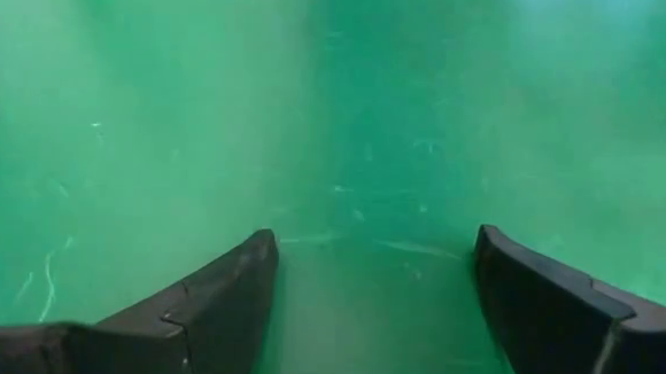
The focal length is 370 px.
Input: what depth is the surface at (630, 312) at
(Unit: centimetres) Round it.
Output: Looks like 6 centimetres.
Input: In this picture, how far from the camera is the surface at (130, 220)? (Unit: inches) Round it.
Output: I'd estimate 4 inches.
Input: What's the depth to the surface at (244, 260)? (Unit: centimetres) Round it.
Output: Around 8 centimetres.
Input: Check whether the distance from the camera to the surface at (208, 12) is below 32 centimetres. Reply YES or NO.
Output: YES
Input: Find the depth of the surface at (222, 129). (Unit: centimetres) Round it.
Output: I'd say 13 centimetres.
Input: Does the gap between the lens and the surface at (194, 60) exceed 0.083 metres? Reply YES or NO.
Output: YES
